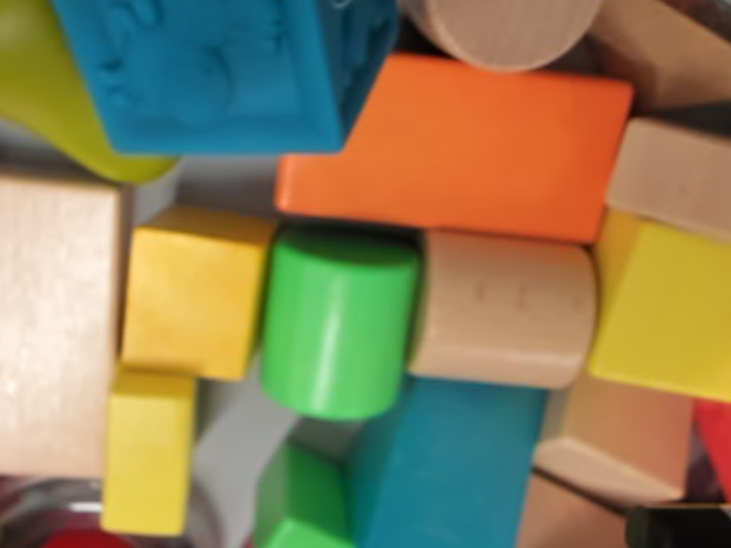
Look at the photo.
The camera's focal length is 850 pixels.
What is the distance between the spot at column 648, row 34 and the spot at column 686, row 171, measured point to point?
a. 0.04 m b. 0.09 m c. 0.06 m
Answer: a
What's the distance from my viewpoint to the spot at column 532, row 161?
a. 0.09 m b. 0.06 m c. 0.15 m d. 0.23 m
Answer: d
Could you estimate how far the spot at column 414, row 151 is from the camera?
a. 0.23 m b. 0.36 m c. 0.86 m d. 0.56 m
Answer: a
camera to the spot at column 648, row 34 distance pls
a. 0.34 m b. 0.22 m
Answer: b
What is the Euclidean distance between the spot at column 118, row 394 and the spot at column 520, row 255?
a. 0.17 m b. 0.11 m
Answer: b
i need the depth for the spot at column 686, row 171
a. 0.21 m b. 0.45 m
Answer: a
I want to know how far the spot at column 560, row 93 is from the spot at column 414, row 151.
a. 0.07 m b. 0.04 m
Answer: b
